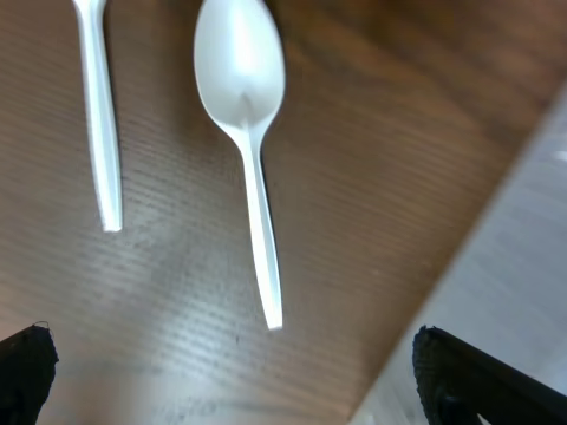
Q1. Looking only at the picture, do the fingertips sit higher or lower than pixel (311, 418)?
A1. higher

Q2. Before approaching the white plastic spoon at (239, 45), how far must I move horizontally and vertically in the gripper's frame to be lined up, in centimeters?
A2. right: 0.5cm; up: 6.5cm

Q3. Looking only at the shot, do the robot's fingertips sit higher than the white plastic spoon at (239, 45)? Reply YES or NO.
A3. NO

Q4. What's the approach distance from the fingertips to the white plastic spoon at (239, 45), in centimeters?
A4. about 11.1cm

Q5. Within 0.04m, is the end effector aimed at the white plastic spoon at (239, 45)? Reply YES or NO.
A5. NO

